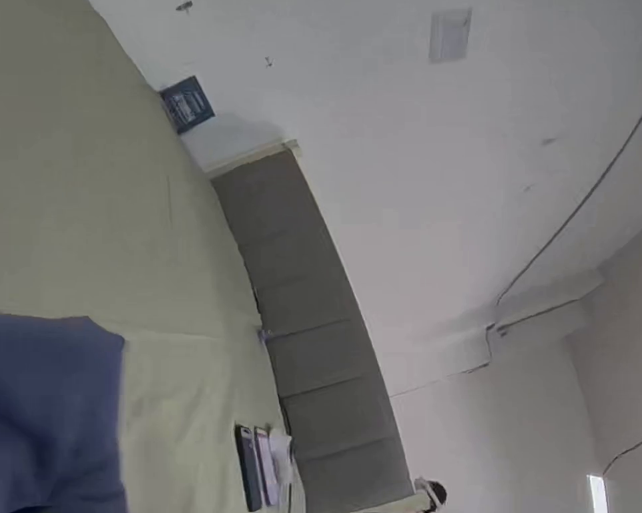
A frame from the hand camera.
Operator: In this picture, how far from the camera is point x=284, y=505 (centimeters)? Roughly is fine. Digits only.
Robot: 68
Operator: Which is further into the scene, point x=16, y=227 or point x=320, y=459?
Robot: point x=320, y=459
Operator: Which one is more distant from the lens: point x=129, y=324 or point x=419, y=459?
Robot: point x=419, y=459
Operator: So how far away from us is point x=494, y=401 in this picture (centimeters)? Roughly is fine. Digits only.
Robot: 510
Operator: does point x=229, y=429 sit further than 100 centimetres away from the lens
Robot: no
